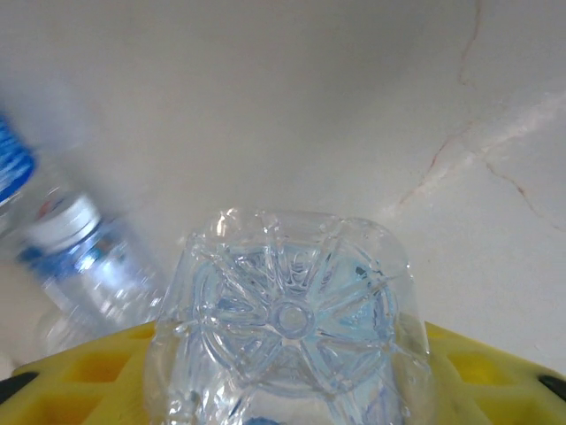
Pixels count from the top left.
Operator: To grasp the white cap at (73, 217), what opening width is needed in millimetres?
Robot: 20 mm
Operator: depth from camera for the blue label at (16, 159)
Use millimetres.
Robot: 177 mm
